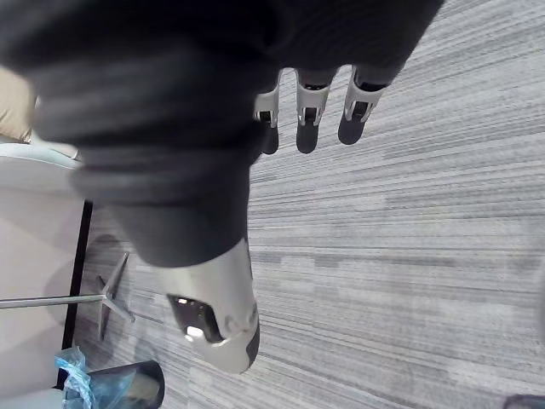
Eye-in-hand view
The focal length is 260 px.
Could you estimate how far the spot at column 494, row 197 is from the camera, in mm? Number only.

470

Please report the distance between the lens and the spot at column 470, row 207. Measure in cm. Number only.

48.9

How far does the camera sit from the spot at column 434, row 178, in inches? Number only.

20.9

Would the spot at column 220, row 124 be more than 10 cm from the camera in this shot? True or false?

False

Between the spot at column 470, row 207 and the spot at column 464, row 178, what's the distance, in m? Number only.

0.058

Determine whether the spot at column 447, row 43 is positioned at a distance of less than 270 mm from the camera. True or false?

False

